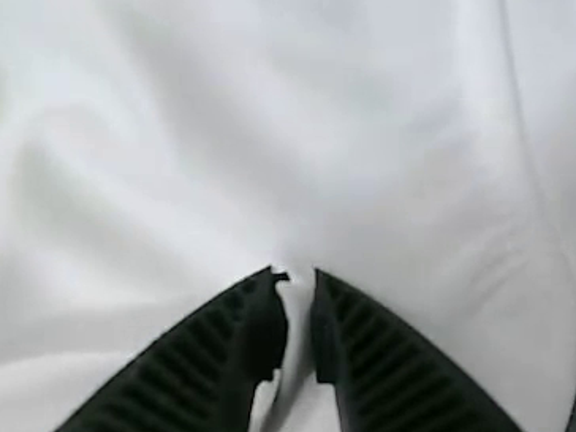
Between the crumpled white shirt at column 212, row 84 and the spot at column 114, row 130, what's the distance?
0.023 m.
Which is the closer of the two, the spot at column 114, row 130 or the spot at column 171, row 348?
The spot at column 171, row 348.
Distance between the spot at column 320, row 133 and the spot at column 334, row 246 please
0.024 m.
